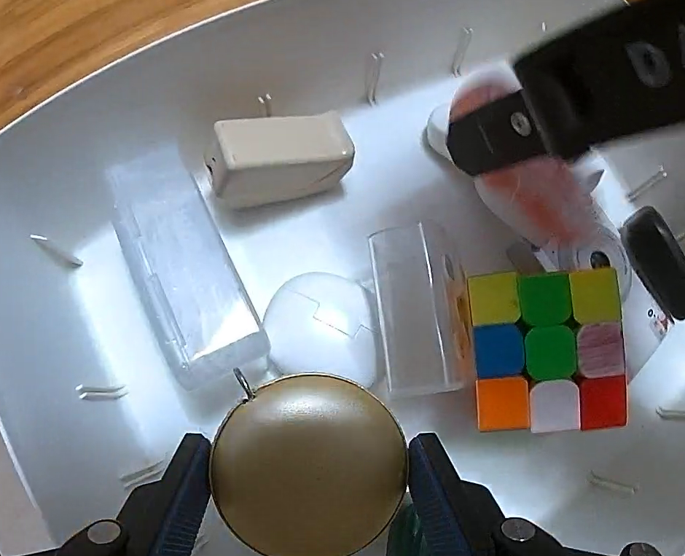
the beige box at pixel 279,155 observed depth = 0.162 m
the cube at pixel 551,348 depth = 0.133 m
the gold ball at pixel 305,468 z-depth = 0.101 m
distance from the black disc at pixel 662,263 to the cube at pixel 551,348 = 0.101 m
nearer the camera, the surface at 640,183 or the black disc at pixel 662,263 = the black disc at pixel 662,263
